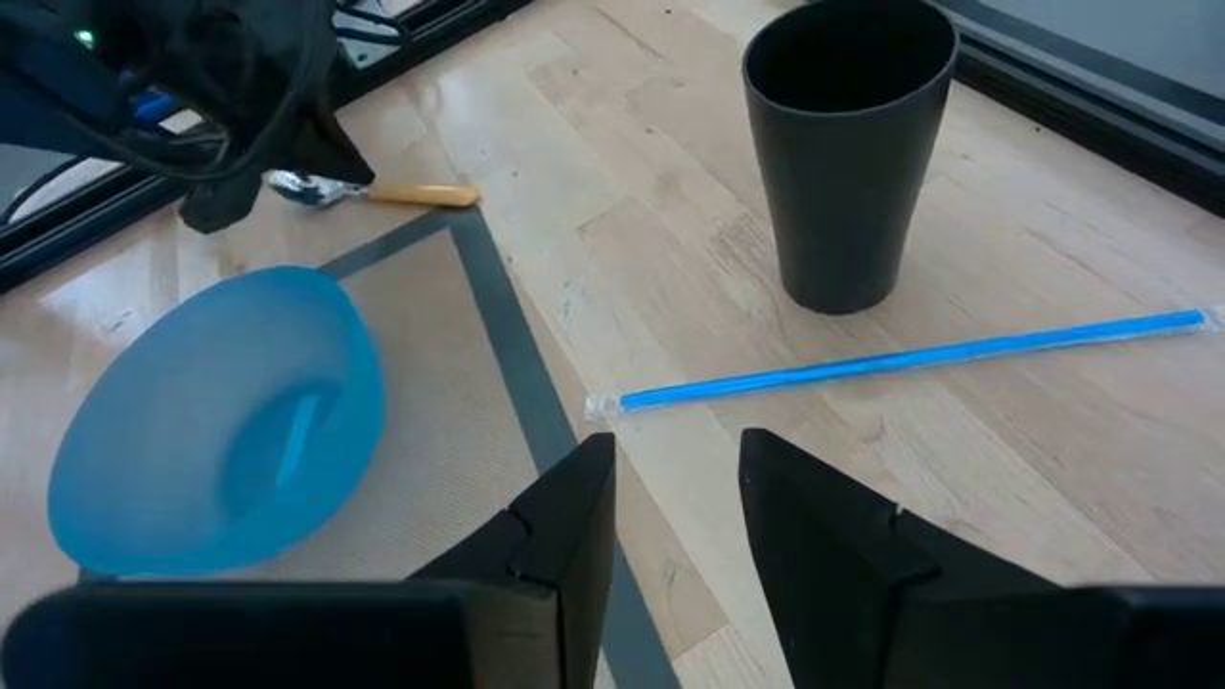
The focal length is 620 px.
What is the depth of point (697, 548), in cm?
27.2
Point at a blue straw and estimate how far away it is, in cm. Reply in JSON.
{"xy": [1180, 322], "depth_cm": 26.5}
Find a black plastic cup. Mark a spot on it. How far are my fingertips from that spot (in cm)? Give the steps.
Where the fingertips would meet: at (675, 453), depth ≈ 10.9 cm
Black plastic cup: at (848, 60), depth ≈ 26.4 cm
Ahead = object depth − fingertip depth = 26.4 − 10.9 = 15.5 cm
Right of the fingertips ≈ 9.0 cm
Down from the fingertips ≈ -14.2 cm
Straight-line distance = √(ahead² + right² + down²) = √(15.5² + 9.0² + (-14.2)²) = 22.9 cm
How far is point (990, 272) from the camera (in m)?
0.306
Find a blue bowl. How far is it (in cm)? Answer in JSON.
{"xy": [219, 443], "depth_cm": 37.0}
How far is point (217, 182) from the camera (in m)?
0.350
